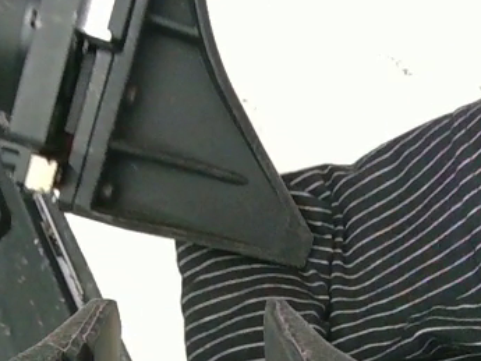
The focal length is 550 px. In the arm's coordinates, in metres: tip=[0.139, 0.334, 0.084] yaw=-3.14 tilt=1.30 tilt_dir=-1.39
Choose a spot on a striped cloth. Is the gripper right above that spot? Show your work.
Striped cloth: pixel (480, 266)
Where the gripper would land: (251, 334)
Gap right in the image ≈ 0.067 m
Gap up in the image ≈ 0.016 m
Image right, in the arm's axes = (cos(yaw), sin(yaw)) = (cos(-3.14), sin(-3.14)) = (-1.000, -0.002)
Image up, in the arm's axes = (-sin(yaw), cos(yaw)) = (0.002, -1.000)
Move = gap right × image right + gap up × image up = 0.067 × (-1.000, -0.002) + 0.016 × (0.002, -1.000) = (-0.067, -0.016) m
New position = tip + move = (0.139, 0.334) + (-0.067, -0.016) = (0.072, 0.318) m
Length of the move = √((-0.067)² + (-0.016)²) = 0.069 m
Lined up (within 0.02 m)? 0.069 ≥ 0.02, so no
